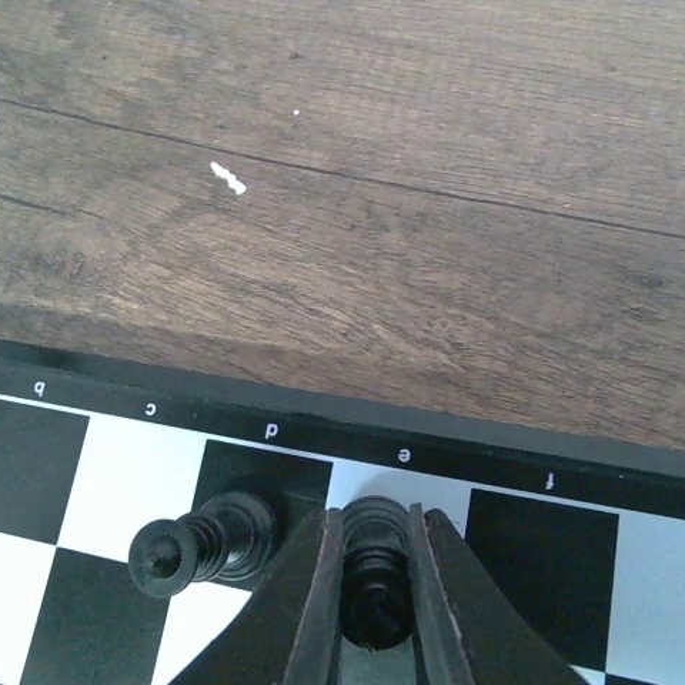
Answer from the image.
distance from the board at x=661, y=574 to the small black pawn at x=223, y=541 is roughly 9 centimeters
